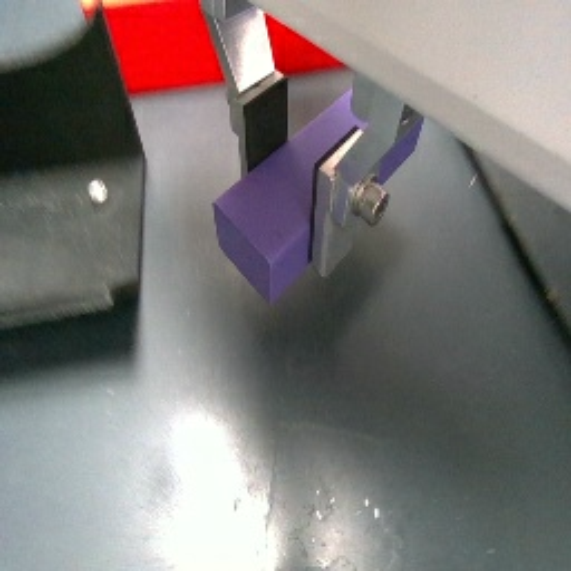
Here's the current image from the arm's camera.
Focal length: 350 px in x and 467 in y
**Estimate the distance that separates the spot at pixel (x=264, y=139) and the spot at pixel (x=482, y=502). (Unit: metres)**
around 0.142 m

**Which object lies further away from the lens, the spot at pixel (x=101, y=364) or the spot at pixel (x=315, y=97)?**
the spot at pixel (x=315, y=97)

**What distance is there between the spot at pixel (x=101, y=364) and the spot at pixel (x=90, y=349) in metres?**
around 0.010 m

**Distance from the spot at pixel (x=315, y=97) to the spot at pixel (x=54, y=525) in metres?**
around 0.240 m

**Camera-to-spot at pixel (x=186, y=429) range in metres?**
around 0.150 m

**Which has the lower depth value, the spot at pixel (x=90, y=349) or the spot at pixel (x=482, y=502)?**
the spot at pixel (x=482, y=502)

**what depth is the spot at pixel (x=54, y=525) at
(Unit: metres)**
around 0.134 m

**What distance separates the spot at pixel (x=264, y=139) from the camera in metres?**
around 0.148 m

